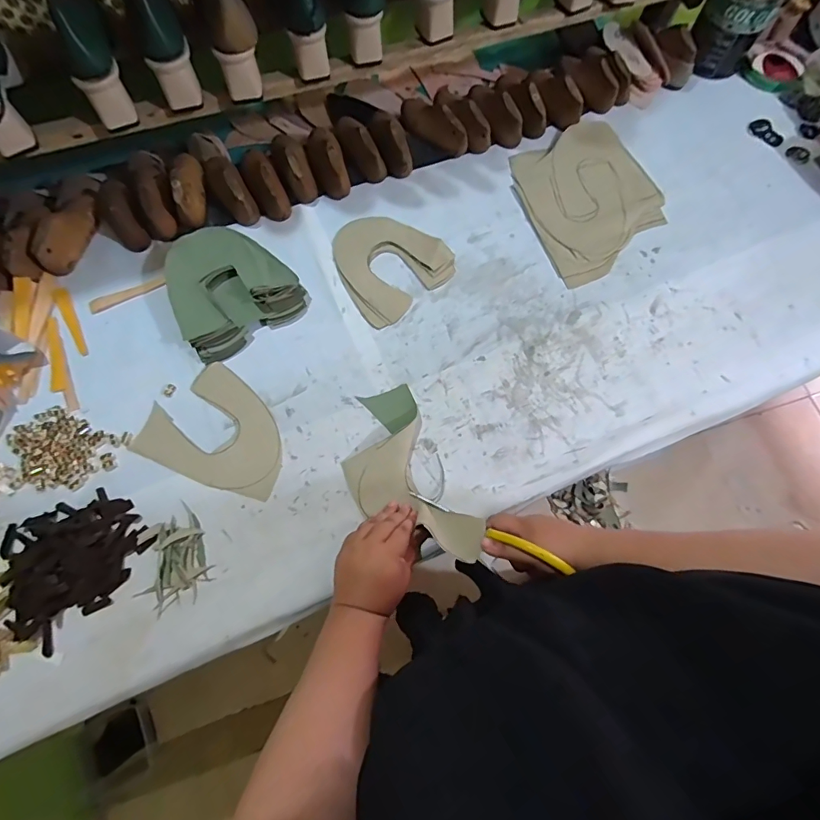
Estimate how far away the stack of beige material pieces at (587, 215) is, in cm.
73.9
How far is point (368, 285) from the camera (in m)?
0.69
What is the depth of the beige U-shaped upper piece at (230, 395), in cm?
61.4
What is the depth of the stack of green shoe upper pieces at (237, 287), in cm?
65.5
